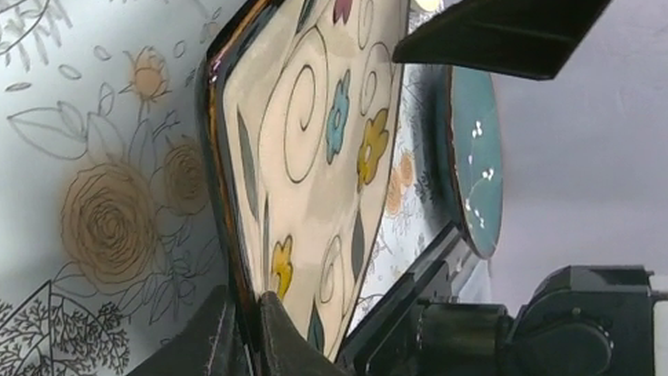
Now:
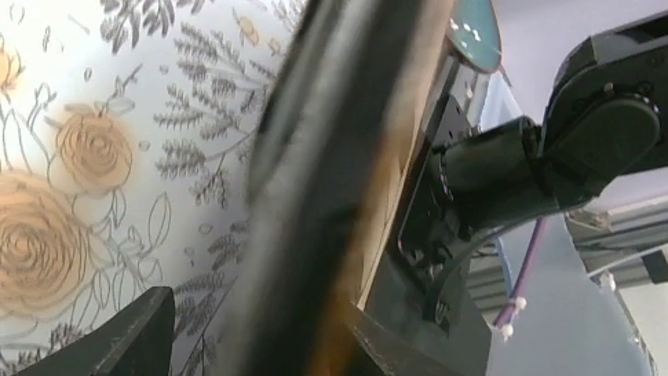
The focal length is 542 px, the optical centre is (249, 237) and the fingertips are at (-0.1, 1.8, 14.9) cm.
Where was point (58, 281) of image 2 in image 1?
[123, 267]
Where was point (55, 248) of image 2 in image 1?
[132, 240]
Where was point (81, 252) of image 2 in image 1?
[147, 253]
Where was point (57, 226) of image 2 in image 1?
[140, 223]
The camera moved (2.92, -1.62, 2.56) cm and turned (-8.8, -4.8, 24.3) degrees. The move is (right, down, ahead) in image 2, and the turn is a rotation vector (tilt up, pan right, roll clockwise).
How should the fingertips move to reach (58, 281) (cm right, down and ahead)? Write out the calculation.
Match in image 1: (123, 267)
Lens distortion: small
Without the rotation = (123, 267) rotated by (8.8, 4.8, -24.3) degrees = (175, 225)
Disparity in x = 175 - 58 = 117 px
Pixels from centre = 175 - 249 = -74 px
Depth = (focal length × move right - pixels from centre × move ahead) / disparity = (542 × 2.92 - (-74) × 2.56) / 117 = (1582.64 - (-189.44)) / 117 = 1772.08 / 117 = 15.1 cm
Right of the camera = (x - centre x) × depth / focal length = (58 - 249) × 15.1 / 542 = -5.3 cm
Down from the camera = (y - centre y) × depth / focal length = (281 - 237) × 15.1 / 542 = 1.2 cm
From the fingertips = (right, down, depth) - fingertips = (-5.3, 1.2, 15.1) - (-0.1, 1.8, 14.9) = (-5.2, -0.6, 0.2) cm
Would closing now pinch that exact spot? no
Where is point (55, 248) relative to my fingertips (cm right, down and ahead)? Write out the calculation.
Match in image 1: (132, 240)
Lens distortion: small
Without the rotation = (132, 240) rotated by (8.8, 4.8, -24.3) degrees = (171, 197)
Disparity in x = 171 - 55 = 116 px
Pixels from centre = 171 - 249 = -78 px
Depth = (focal length × move right - pixels from centre × move ahead) / disparity = (542 × 2.92 - (-78) × 2.56) / 116 = (1582.64 - (-199.68)) / 116 = 1782.32 / 116 = 15.4 cm
Right of the camera = (x - centre x) × depth / focal length = (55 - 249) × 15.4 / 542 = -5.5 cm
Down from the camera = (y - centre y) × depth / focal length = (248 - 237) × 15.4 / 542 = 0.3 cm
From the fingertips = (right, down, depth) - fingertips = (-5.5, 0.3, 15.4) - (-0.1, 1.8, 14.9) = (-5.4, -1.5, 0.5) cm
Would closing now pinch that exact spot? no
